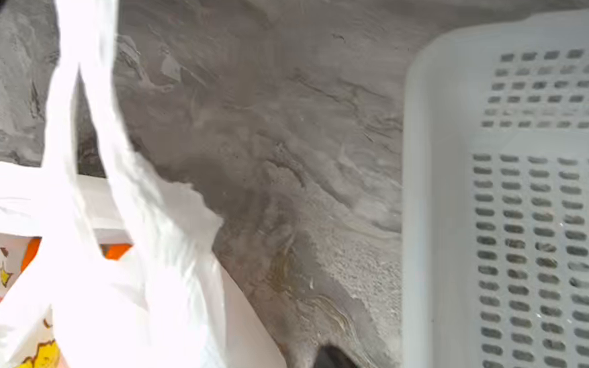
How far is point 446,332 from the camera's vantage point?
0.390 meters

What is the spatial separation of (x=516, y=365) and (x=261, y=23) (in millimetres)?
320

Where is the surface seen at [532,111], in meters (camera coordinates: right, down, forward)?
(0.160, -0.053, 0.398)

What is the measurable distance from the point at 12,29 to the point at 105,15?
20.65 inches

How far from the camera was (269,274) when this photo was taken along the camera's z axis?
1.353 feet

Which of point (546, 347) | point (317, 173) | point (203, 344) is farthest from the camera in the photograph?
point (317, 173)

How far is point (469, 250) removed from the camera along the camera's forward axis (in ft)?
1.309

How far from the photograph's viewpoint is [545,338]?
0.383 m

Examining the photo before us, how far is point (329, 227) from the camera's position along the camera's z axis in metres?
0.414

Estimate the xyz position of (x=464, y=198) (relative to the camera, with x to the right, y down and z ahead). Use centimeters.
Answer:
(11.8, 0.6, 40.8)

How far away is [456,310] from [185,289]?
0.265 m

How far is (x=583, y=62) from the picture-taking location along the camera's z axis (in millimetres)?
341

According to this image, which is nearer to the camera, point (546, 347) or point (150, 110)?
point (546, 347)

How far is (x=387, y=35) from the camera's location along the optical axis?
0.443m

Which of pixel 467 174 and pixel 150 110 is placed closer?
pixel 467 174

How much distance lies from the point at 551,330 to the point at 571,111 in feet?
0.468

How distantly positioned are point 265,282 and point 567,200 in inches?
8.56

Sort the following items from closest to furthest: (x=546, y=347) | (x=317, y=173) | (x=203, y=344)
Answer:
(x=203, y=344) < (x=546, y=347) < (x=317, y=173)

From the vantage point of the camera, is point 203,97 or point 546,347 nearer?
point 546,347

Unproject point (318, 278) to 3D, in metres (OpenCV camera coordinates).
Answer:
(0.013, 0.070, 0.407)

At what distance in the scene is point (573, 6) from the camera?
42.9 centimetres

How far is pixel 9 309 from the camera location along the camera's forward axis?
0.196 m

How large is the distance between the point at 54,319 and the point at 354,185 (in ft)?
0.888
